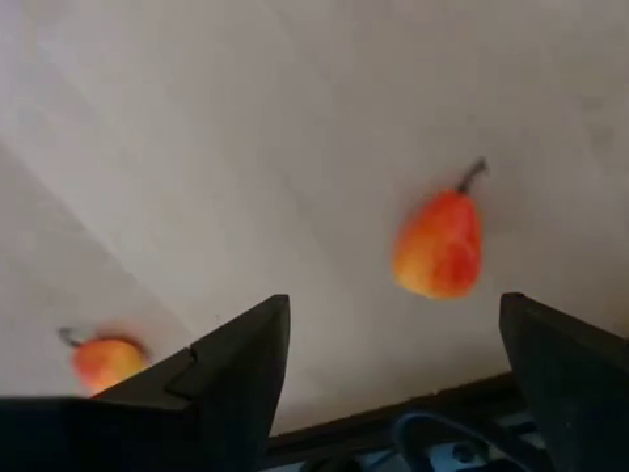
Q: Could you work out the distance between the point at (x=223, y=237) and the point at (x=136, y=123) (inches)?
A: 2.0 in.
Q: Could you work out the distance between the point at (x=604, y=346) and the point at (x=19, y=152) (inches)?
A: 8.2 in.
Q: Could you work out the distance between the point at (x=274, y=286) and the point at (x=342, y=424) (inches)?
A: 3.3 in.
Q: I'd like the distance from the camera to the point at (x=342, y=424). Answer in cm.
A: 20.7 cm.
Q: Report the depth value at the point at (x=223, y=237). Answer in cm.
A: 17.3 cm.
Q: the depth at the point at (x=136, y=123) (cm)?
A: 15.7 cm.
